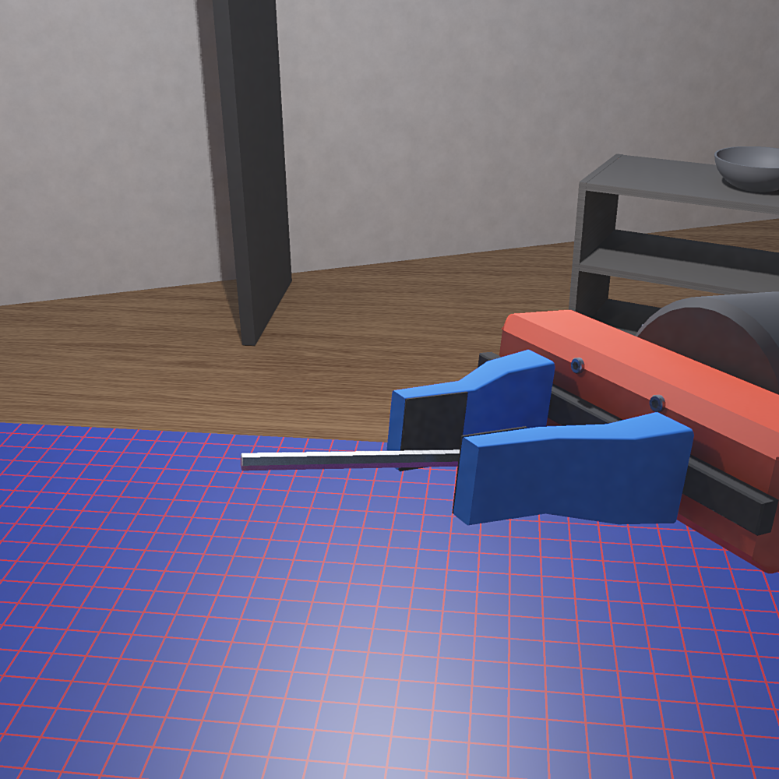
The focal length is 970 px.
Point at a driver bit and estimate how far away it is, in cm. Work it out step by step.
Location: (348, 459)
Opposite edges: (240, 462), (458, 458)
Apparent size = sqrt((458 - 240)**2 + (462 - 458)**2) = 218 px
Actual size ~ 5.6 cm
Distance = focal length * actual size / apparent size = 970 * 5.6 / 218 = 24.9 cm
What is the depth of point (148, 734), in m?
0.505
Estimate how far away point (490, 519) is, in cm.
24.5
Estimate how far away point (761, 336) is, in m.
0.281
